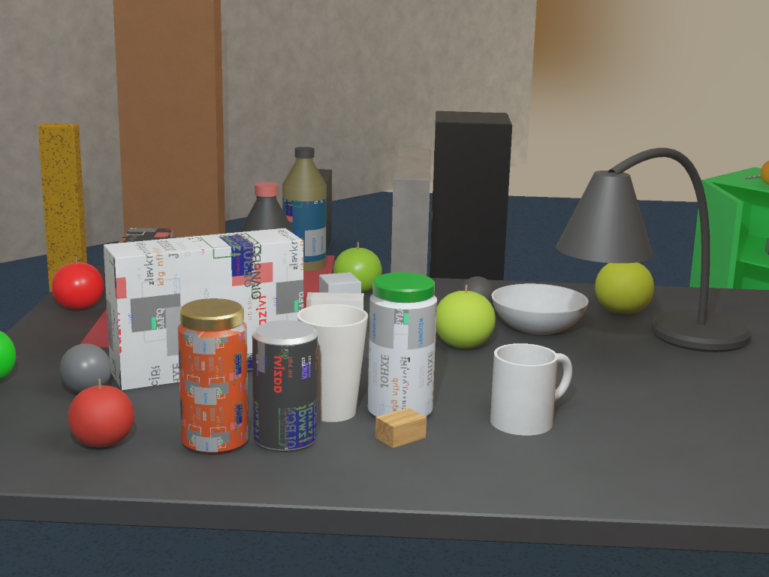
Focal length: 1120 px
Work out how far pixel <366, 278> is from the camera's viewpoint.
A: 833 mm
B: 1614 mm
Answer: B: 1614 mm
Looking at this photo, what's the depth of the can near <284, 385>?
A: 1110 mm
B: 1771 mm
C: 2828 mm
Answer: A: 1110 mm
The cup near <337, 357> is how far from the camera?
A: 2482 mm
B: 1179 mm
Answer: B: 1179 mm
